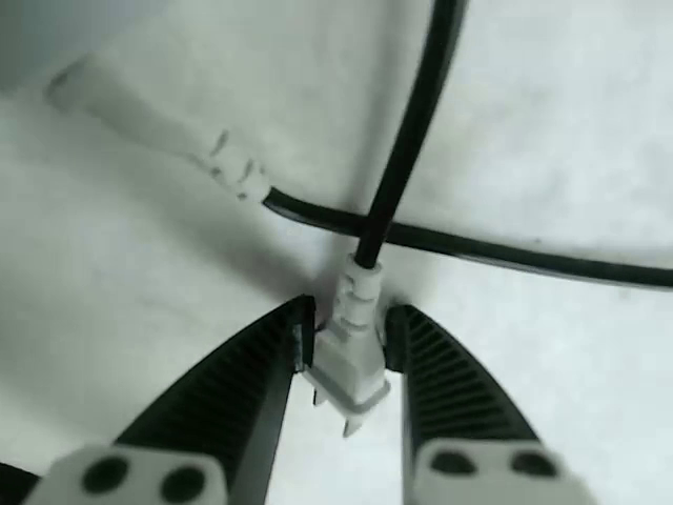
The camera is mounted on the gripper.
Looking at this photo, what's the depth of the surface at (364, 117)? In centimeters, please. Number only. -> 8.8
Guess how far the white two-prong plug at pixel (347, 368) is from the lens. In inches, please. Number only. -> 4.7
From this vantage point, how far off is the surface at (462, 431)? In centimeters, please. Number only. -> 8.6
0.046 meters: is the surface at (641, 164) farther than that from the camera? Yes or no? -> Yes
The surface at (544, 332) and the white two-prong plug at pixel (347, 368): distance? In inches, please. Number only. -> 2.0
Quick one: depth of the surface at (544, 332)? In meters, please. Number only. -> 0.120
